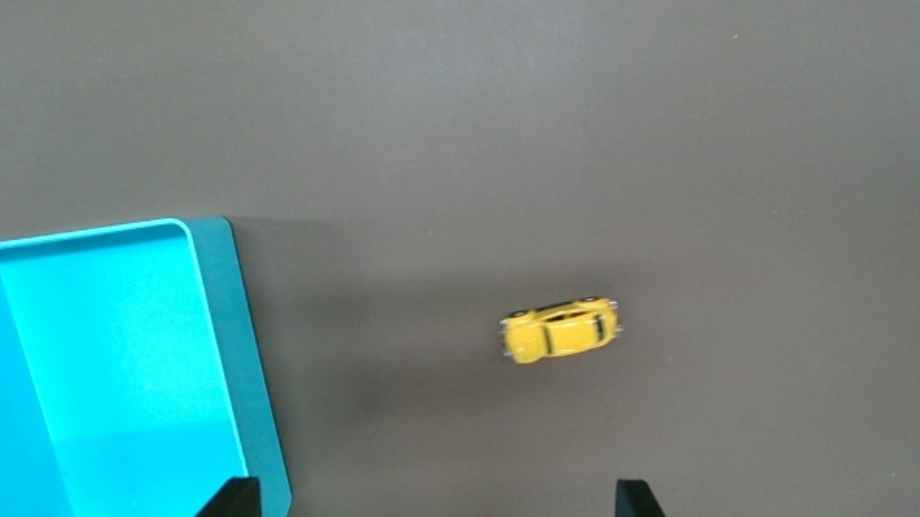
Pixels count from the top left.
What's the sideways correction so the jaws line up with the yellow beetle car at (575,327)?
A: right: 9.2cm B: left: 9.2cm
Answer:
A
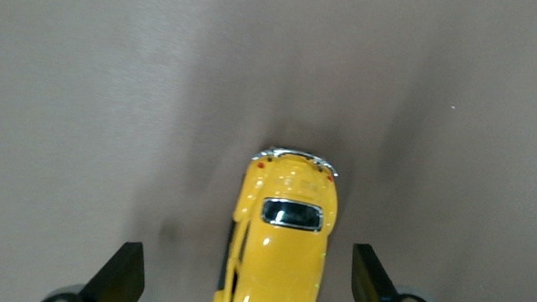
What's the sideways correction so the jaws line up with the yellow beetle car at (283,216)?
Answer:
Right: 1.5cm.
